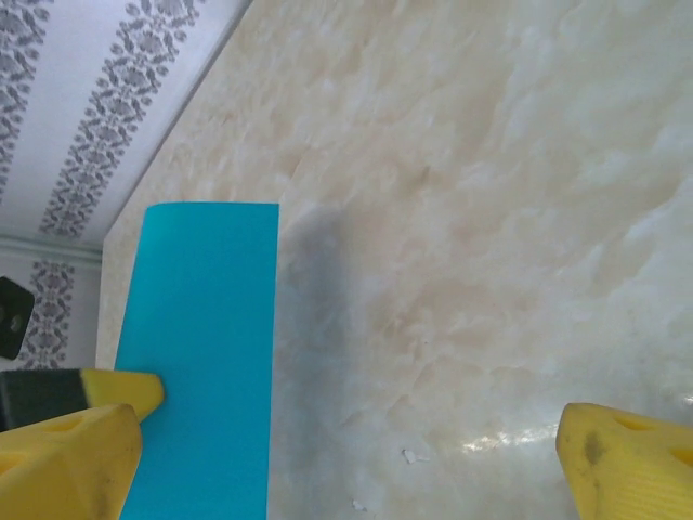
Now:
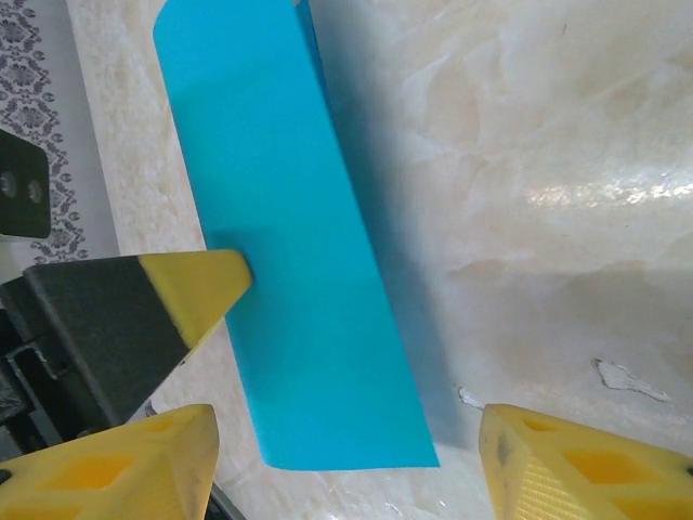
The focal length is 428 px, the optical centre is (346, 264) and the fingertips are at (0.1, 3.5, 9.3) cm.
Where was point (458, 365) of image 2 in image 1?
[350, 483]
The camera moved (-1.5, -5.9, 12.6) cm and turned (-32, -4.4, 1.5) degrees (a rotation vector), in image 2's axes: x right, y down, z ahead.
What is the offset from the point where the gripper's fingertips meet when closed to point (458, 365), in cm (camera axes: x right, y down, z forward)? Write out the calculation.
In image 1: (350, 483)
Lens distortion: small
Corrected for the turn = (350, 483) rotated by (32, 4.4, -1.5) degrees = (384, 227)
Disparity in y = 227 − 365 = -138 px
Pixels from centre = 227 − 264 = -37 px
Depth = (focal length × move down − pixels from centre × move ahead) / disparity = (428 × (-5.9) − (-37) × 12.6) / (-138) = (-2525.2 − (-466.2)) / (-138) = -2059 / (-138) = 14.9 cm
Right of the camera = (x − centre x) × depth / focal length = (458 − 346) × 14.9 / 428 = 3.9 cm
Down from the camera = (y − centre y) × depth / focal length = (365 − 264) × 14.9 / 428 = 3.5 cm
From the fingertips = (right, down, depth) − fingertips = (3.9, 3.5, 14.9) − (0.1, 3.5, 9.3) = (3.8, 0.0, 5.6) cm
If I closed now, would that point be between the fingertips? no
